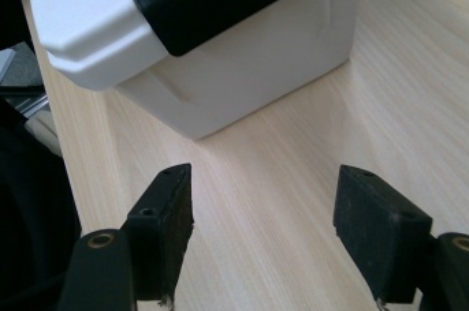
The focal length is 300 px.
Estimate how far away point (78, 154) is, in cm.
30.6
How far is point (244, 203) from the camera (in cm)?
23.8
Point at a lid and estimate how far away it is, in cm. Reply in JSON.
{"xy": [101, 44], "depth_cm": 13.5}
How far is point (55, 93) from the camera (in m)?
0.34
